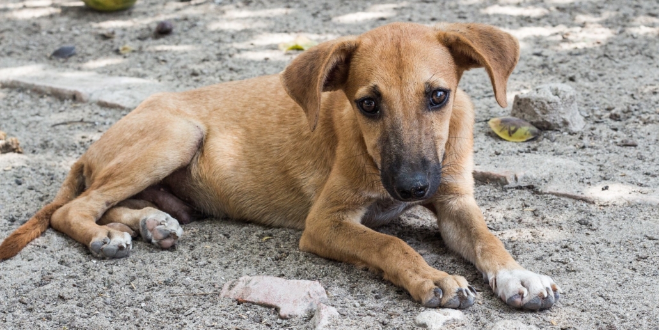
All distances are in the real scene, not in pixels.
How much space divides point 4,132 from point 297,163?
3057mm

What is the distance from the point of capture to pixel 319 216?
4.04 metres

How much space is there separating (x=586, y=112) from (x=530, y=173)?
4.16ft

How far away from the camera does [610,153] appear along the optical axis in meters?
5.00

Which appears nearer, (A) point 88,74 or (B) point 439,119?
(B) point 439,119

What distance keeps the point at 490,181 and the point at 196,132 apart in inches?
83.2

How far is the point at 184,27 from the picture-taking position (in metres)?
8.30

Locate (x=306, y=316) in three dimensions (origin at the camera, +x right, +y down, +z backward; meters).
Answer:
(-0.11, 0.74, -3.30)

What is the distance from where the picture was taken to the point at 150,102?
5.03m

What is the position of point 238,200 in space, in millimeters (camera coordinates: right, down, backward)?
(-627, 246, -4680)

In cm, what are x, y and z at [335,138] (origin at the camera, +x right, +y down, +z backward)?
(4, -17, -432)

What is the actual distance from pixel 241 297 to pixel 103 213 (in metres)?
1.54

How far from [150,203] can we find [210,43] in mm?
3445

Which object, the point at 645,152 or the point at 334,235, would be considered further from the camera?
the point at 645,152

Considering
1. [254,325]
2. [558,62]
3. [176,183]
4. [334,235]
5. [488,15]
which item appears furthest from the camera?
[488,15]

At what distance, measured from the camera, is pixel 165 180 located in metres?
4.88

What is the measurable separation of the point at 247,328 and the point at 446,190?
1519 millimetres

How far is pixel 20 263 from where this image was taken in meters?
3.95

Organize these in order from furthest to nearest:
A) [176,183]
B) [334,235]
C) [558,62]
[558,62], [176,183], [334,235]

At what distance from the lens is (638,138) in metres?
5.17

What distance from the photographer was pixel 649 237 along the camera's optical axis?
152 inches

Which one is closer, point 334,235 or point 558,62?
point 334,235

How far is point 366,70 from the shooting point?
3627mm
